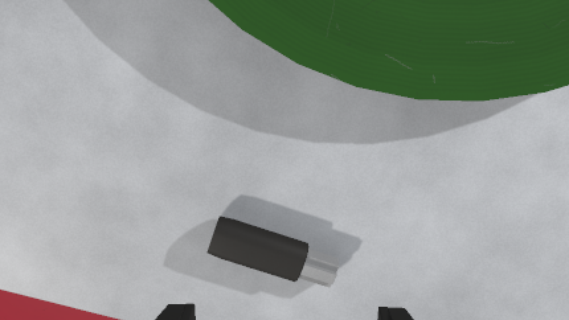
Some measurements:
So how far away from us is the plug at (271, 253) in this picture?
217 millimetres
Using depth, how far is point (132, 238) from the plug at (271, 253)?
64 millimetres
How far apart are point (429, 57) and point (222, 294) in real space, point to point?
141 millimetres
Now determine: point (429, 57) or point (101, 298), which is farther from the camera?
Point (101, 298)
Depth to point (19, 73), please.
208 millimetres
